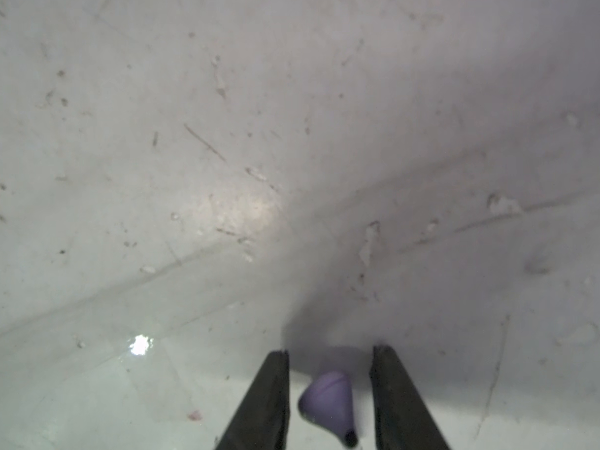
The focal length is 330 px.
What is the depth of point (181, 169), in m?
0.09
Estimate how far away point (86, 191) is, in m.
0.09
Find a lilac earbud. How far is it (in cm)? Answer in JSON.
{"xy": [325, 404], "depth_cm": 9.3}
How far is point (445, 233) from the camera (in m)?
0.08
